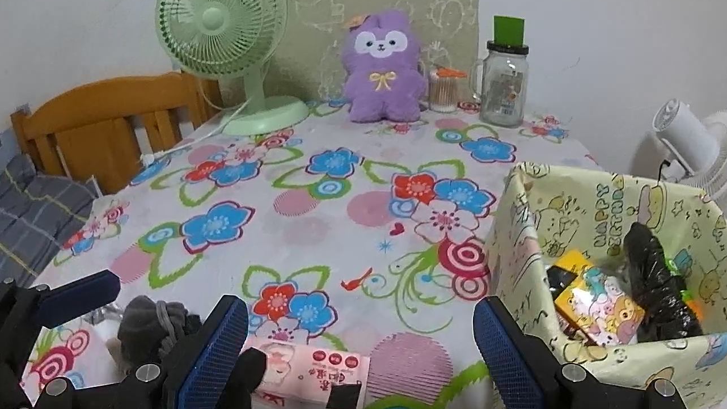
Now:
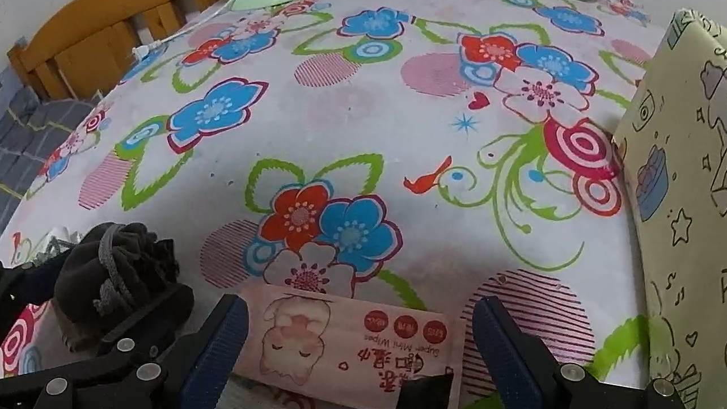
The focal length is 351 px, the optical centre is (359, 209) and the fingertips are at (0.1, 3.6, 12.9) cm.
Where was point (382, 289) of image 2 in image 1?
[324, 341]
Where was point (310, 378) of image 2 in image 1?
[282, 384]
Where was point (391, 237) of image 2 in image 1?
[331, 315]
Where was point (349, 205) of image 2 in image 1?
[307, 296]
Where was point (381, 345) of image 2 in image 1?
[321, 367]
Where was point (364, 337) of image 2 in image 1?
[312, 363]
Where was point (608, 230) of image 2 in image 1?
[472, 309]
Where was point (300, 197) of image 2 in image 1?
[277, 290]
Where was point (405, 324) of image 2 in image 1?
[335, 357]
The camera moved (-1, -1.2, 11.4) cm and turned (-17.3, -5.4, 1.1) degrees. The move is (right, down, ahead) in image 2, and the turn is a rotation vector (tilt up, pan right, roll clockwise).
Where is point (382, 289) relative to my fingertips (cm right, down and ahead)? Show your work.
In image 1: (324, 341)
Lens distortion: too large to triangulate
Depth by eye ≈ 13.9 cm
Right of the camera = (x - centre x) × depth / focal length = (382 - 359) × 13.9 / 351 = 0.9 cm
Down from the camera = (y - centre y) × depth / focal length = (289 - 209) × 13.9 / 351 = 3.2 cm
From the fingertips = (right, down, depth) - fingertips = (0.9, 3.2, 13.9) - (0.1, 3.6, 12.9) = (0.8, -0.4, 1.0) cm
Between the fingers? maybe
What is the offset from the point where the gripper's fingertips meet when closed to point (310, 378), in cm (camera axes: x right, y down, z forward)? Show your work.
In image 1: (282, 384)
Lens distortion: too large to triangulate
Depth by eye ≈ 11.1 cm
Right of the camera ≈ -1.7 cm
Down from the camera ≈ 5.9 cm
From the fingertips = (right, down, depth) - fingertips = (-1.7, 5.9, 11.1) - (0.1, 3.6, 12.9) = (-1.8, 2.3, -1.8) cm
Between the fingers? maybe
